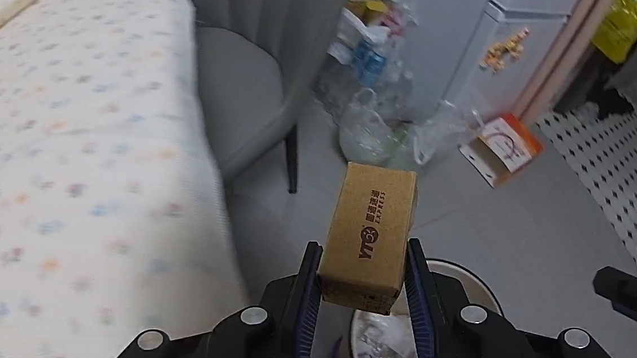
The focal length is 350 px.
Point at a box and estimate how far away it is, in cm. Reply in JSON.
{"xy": [362, 264], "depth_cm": 10.2}
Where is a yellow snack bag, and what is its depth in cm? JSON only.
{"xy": [616, 35], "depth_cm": 97.9}
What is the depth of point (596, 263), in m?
1.079
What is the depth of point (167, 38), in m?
0.206
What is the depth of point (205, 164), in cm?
17.3
